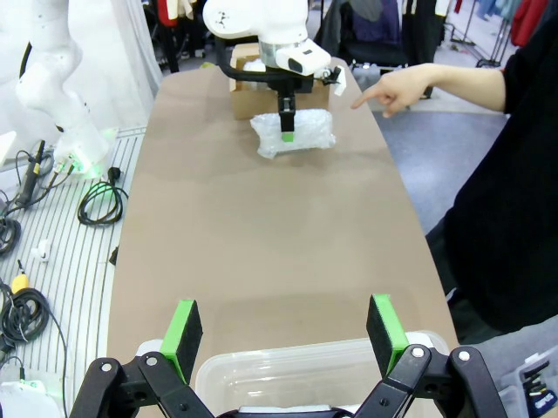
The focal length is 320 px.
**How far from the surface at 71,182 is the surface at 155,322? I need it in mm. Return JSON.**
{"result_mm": 653}

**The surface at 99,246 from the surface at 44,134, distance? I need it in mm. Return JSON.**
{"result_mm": 1626}

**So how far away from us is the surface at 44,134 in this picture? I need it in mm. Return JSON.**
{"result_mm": 1706}

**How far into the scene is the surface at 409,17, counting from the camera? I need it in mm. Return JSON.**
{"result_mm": 1884}

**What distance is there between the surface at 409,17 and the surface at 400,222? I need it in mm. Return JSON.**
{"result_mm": 2086}

